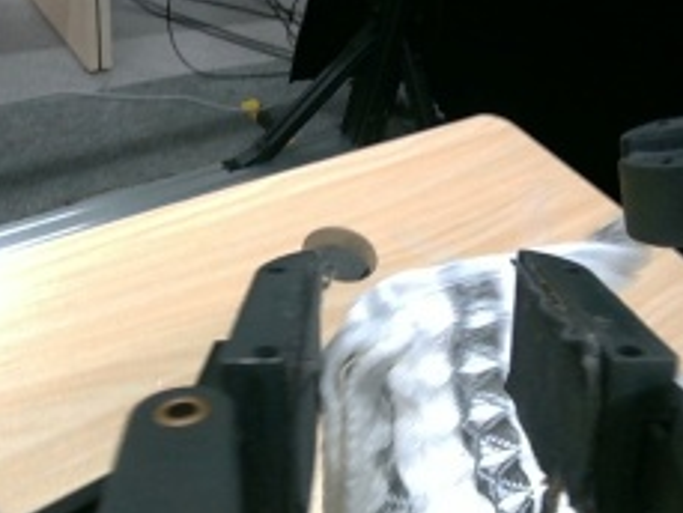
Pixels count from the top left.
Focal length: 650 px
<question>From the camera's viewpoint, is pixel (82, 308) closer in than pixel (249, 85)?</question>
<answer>Yes</answer>
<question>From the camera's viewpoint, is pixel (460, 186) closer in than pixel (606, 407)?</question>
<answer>No</answer>
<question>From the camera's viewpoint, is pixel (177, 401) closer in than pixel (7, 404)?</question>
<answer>Yes</answer>
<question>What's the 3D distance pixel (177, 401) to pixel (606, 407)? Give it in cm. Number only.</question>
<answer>4.8</answer>
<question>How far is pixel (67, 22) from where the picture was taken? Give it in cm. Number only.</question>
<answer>157.3</answer>
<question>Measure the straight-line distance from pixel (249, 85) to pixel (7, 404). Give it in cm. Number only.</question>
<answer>146.3</answer>
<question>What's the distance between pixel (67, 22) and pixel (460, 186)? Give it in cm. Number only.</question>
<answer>140.4</answer>
